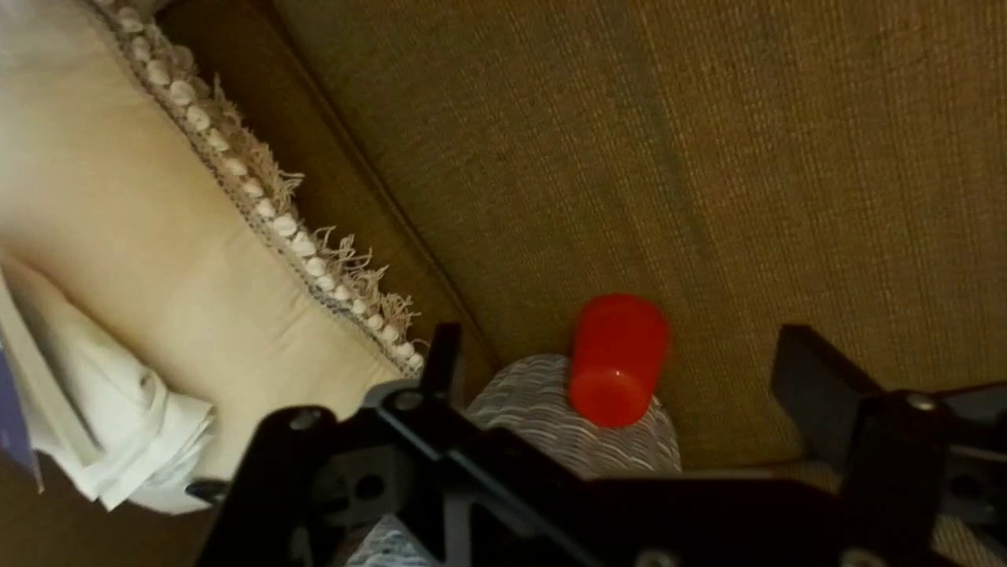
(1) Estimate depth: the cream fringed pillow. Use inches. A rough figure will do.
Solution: 15 inches
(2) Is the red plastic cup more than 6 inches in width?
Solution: no
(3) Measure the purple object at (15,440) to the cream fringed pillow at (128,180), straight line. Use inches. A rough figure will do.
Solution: 7 inches
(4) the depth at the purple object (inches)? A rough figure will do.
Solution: 15 inches
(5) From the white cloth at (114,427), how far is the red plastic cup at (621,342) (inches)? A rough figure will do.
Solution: 14 inches
